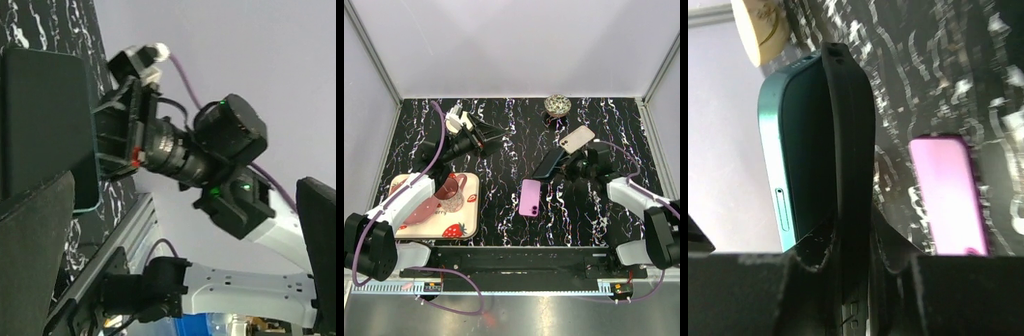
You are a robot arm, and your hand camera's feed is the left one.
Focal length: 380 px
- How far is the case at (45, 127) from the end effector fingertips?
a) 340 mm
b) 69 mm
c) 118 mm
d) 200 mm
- d
